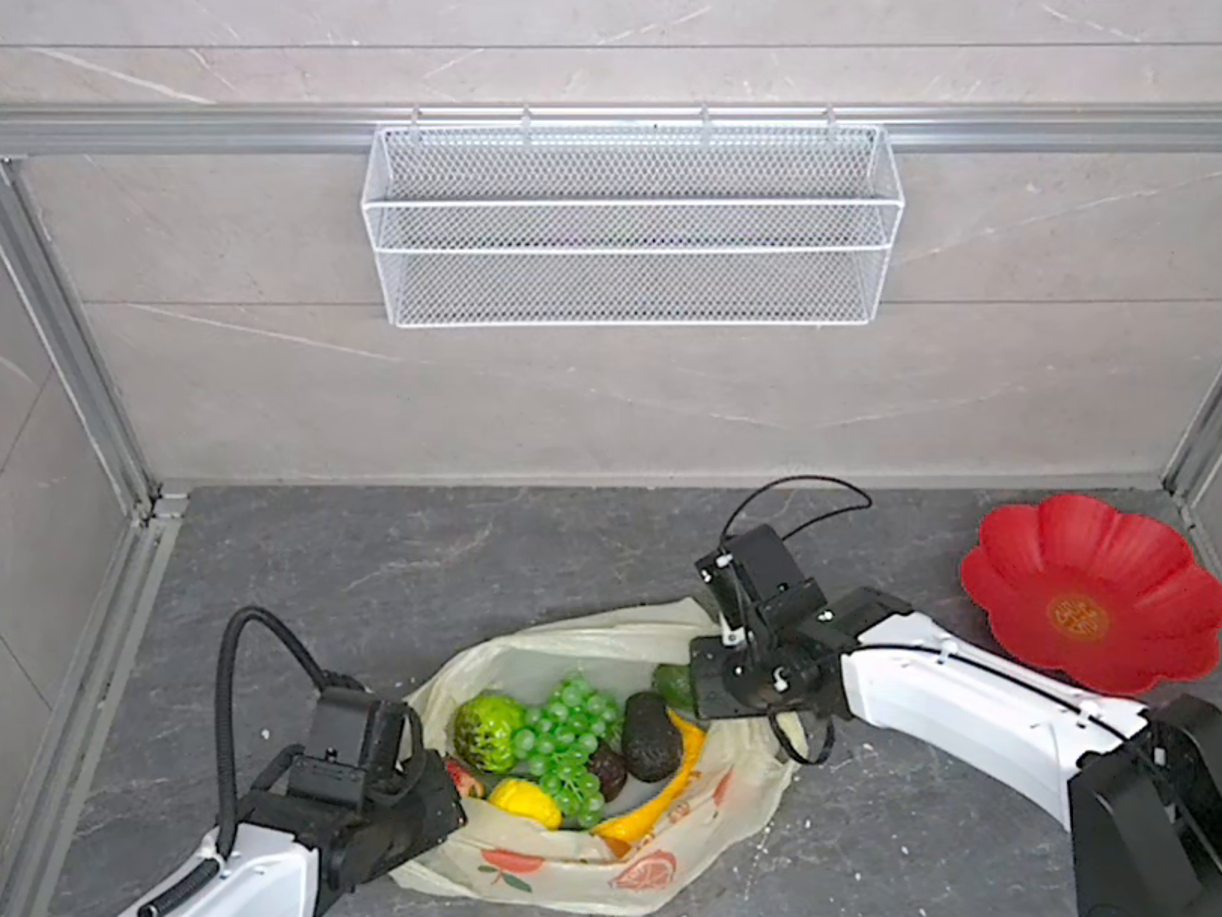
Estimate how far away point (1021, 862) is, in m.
0.95
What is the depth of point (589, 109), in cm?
92.3
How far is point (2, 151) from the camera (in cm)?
93.6
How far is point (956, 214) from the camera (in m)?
1.01
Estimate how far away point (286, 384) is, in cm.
115.5
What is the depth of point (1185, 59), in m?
0.91
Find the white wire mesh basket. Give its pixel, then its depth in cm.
(449, 244), 95.5 cm
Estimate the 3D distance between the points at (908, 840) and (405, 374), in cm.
68.1
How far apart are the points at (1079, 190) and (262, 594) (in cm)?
88.1
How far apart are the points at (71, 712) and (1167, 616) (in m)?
1.11
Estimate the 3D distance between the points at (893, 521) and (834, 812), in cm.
37.2
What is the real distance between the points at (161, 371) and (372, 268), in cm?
36.5
